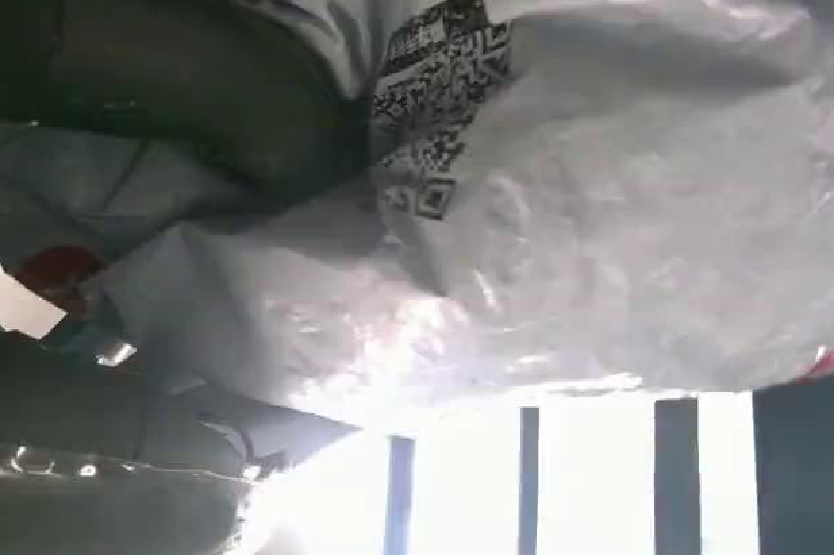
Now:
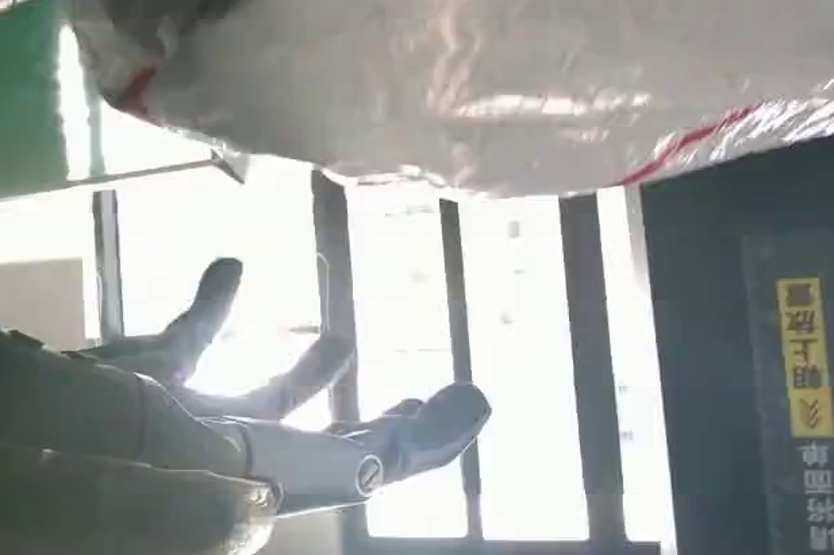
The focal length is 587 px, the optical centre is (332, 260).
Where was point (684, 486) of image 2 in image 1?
out of view
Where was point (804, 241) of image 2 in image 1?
out of view
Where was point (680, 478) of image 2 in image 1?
out of view
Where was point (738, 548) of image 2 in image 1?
out of view
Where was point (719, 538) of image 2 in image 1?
out of view
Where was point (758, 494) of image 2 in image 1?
out of view
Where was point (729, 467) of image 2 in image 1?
out of view
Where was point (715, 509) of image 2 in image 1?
out of view
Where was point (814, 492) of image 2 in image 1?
out of view
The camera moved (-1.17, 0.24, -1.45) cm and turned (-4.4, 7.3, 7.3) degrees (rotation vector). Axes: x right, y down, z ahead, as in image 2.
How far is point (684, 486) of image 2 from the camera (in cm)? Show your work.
Match in image 1: out of view, so can't triangulate
Depth by eye ≈ 38.3 cm
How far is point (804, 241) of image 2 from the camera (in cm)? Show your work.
Match in image 1: out of view, so can't triangulate
Depth by eye ≈ 36.8 cm
